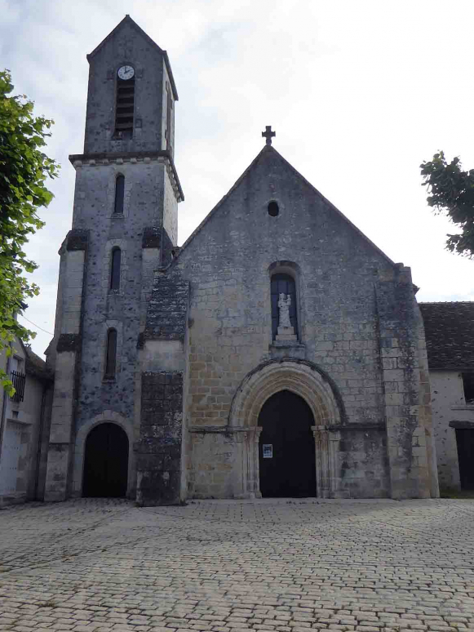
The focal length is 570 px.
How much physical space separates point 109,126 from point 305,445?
13.8 meters

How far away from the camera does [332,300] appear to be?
16130mm

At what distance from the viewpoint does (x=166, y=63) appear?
74.2 feet

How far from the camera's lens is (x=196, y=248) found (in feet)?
55.0

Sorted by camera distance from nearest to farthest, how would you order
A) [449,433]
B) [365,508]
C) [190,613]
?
[190,613] → [365,508] → [449,433]

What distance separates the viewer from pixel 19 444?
58.6 feet

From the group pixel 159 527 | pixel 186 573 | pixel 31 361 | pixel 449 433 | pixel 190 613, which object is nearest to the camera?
pixel 190 613

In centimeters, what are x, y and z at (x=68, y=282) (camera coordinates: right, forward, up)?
(-575, 1941, 116)

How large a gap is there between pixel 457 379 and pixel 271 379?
393 inches

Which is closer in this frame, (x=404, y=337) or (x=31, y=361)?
(x=404, y=337)

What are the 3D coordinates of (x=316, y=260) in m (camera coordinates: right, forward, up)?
(2.26, 16.50, 1.61)

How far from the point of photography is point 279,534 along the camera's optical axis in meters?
9.88

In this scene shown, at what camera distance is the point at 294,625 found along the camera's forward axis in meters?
5.27

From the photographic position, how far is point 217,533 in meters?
10.0

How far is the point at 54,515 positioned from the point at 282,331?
24.5 feet

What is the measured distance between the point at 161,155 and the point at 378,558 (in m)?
16.2

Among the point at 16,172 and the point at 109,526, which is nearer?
the point at 16,172

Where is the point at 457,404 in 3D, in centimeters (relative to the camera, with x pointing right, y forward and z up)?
(833, 2216, -334)

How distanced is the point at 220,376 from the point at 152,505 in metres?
3.88

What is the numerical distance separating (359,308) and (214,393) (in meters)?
4.67

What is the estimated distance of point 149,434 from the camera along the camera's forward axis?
1408 centimetres

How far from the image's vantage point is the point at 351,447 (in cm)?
1508

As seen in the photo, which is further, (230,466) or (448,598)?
(230,466)
